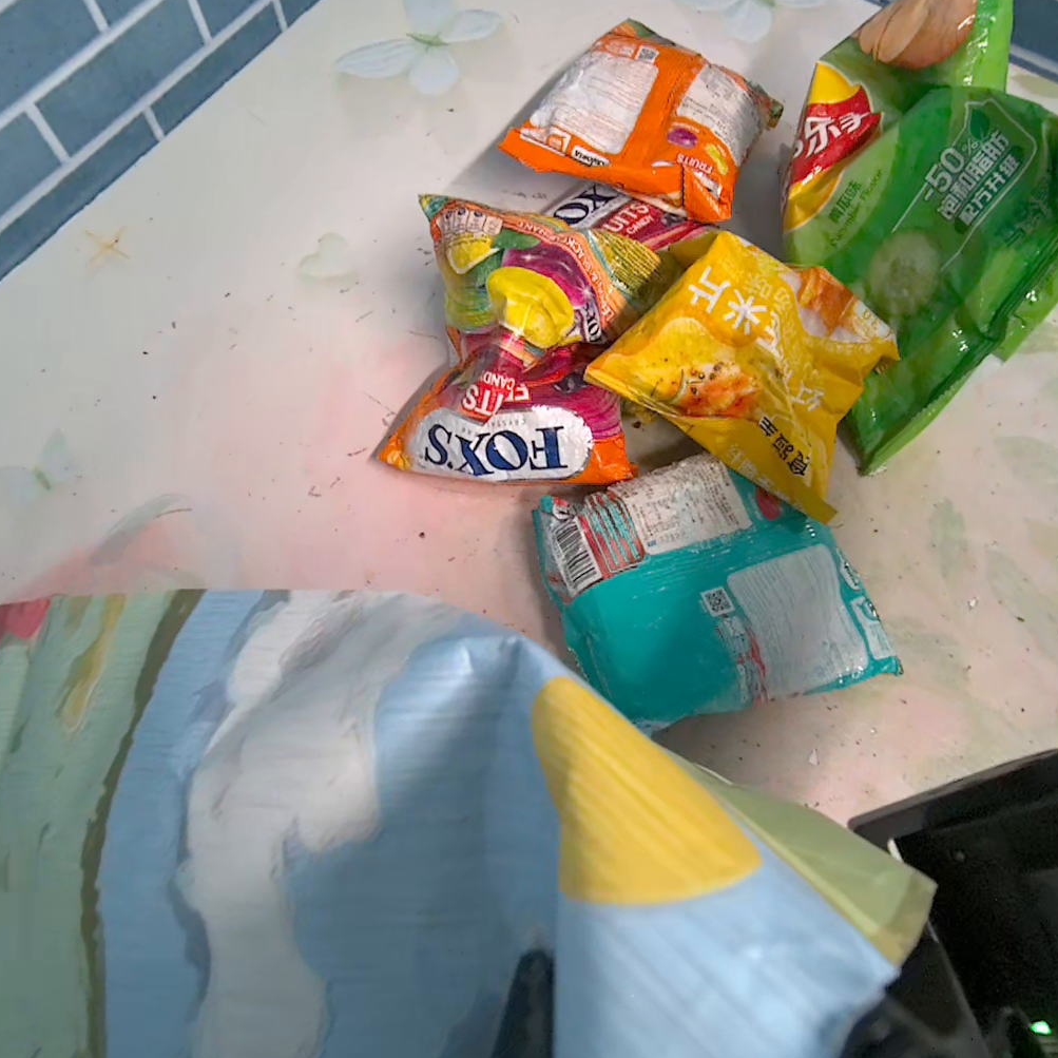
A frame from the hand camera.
[request] To end up at the green packet at (959, 219), should the orange packet at (650, 119) be nudged left or right?
[reply] right
[request] If the camera stays put, does the teal packet at (706, 589) need to go right or left to end up horizontally centred?
[reply] left
[request] To drag the teal packet at (706, 589) across to the yellow packet at (748, 357), does it go up or down in the image?
[reply] up
[request] Against the green packet at (959, 219), is the yellow packet at (748, 357) positioned right or left in this shot?
[reply] left
[request] Assess: is the orange packet at (650, 119) narrow enough for a finger spread of 50 millimetres? Reply YES or NO.
[reply] NO.
[request] Given a 200 millimetres finger opening, is the teal packet at (706, 589) too wide? Reply YES or NO.
[reply] NO.
